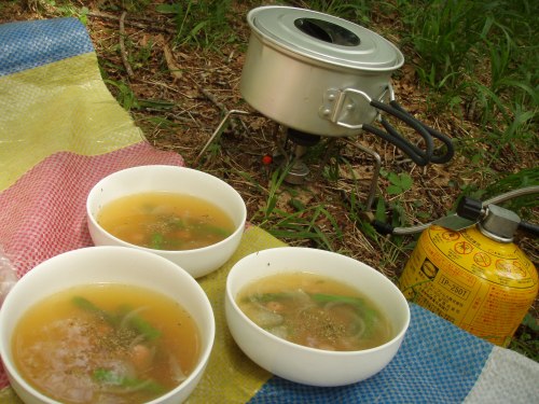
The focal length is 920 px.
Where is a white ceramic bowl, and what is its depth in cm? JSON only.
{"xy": [301, 354], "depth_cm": 62.1}
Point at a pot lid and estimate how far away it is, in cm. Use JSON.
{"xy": [325, 38], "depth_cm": 85.8}
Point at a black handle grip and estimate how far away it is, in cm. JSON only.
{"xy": [405, 143], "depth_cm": 78.2}
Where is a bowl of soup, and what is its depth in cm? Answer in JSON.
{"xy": [314, 316], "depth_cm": 68.4}
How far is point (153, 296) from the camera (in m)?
0.672
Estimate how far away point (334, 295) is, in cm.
71.4
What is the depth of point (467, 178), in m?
1.108
